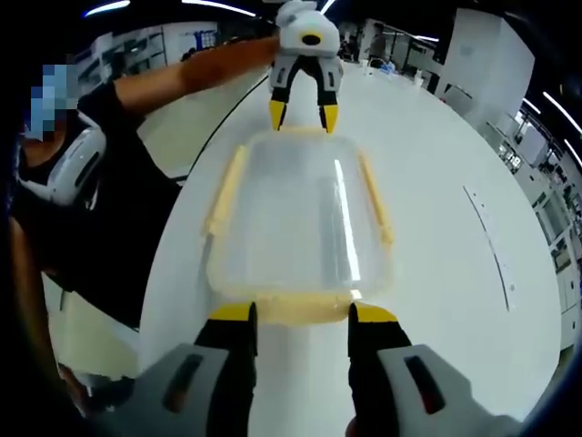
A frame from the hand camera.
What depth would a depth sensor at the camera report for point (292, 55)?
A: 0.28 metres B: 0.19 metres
B
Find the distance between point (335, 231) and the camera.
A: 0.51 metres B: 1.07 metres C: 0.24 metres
C
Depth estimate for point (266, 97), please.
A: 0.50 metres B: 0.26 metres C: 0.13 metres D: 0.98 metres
A
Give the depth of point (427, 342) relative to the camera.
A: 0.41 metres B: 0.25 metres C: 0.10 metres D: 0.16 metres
D
